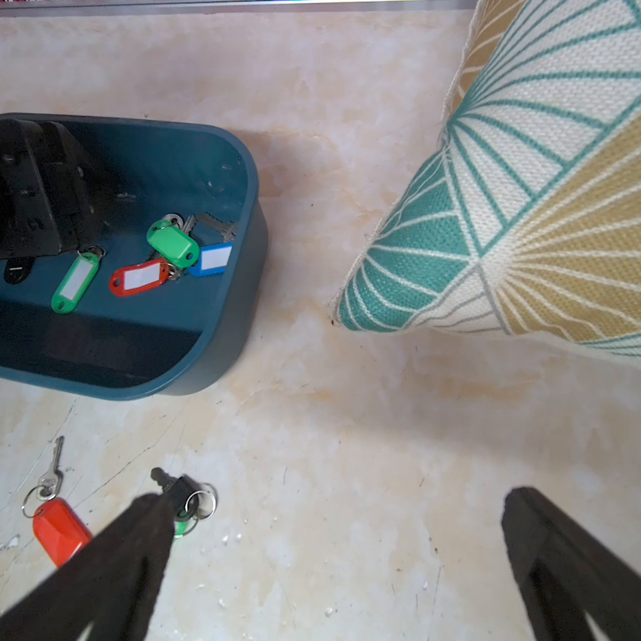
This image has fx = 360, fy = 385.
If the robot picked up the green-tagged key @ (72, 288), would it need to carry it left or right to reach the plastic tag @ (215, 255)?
right
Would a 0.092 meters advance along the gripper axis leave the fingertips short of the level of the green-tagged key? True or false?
True
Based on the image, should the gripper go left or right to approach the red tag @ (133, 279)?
left
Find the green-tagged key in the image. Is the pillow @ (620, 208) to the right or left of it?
right
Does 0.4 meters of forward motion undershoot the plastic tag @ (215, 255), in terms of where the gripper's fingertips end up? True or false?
False
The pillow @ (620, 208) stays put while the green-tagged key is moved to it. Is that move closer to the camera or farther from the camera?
closer
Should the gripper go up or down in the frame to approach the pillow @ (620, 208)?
up
